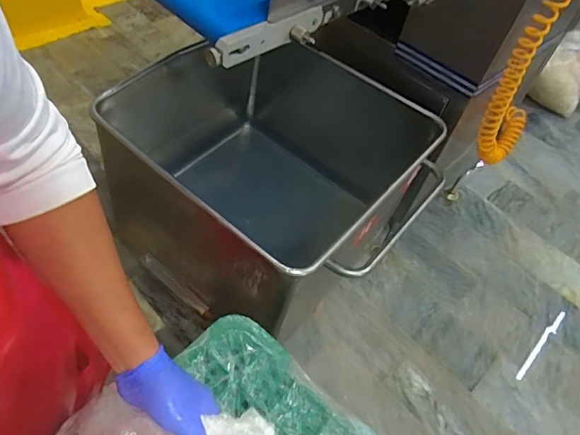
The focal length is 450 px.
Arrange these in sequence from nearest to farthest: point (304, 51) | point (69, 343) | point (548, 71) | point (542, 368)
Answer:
point (69, 343), point (304, 51), point (542, 368), point (548, 71)

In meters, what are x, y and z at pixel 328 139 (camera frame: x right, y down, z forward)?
(0.122, -0.252, 1.471)

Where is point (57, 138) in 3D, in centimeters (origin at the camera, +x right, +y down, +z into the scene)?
(-21.1, -7.2, 39.2)

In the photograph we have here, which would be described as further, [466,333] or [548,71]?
[548,71]

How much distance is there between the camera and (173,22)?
252.9cm

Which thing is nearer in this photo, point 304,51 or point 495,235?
point 304,51

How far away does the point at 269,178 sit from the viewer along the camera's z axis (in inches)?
62.22

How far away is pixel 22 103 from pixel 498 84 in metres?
1.106

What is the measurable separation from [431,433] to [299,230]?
730 millimetres

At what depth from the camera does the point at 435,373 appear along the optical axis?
147.1cm

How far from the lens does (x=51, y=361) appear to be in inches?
31.26

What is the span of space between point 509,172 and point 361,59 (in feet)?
3.822

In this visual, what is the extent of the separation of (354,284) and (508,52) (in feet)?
2.825

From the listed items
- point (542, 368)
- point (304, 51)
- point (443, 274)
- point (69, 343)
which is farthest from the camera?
point (443, 274)

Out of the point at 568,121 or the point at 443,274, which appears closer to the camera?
the point at 443,274

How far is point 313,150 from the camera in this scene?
1.509 m

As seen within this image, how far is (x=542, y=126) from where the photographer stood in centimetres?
231.6

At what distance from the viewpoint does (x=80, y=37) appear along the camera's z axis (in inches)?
89.56

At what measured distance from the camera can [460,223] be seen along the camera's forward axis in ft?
6.138

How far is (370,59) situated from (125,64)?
1.465 meters

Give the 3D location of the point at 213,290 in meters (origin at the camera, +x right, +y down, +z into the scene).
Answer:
(-0.207, 0.195, 1.191)

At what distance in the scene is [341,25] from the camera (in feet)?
4.371

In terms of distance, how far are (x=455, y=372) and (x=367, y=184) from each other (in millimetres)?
658
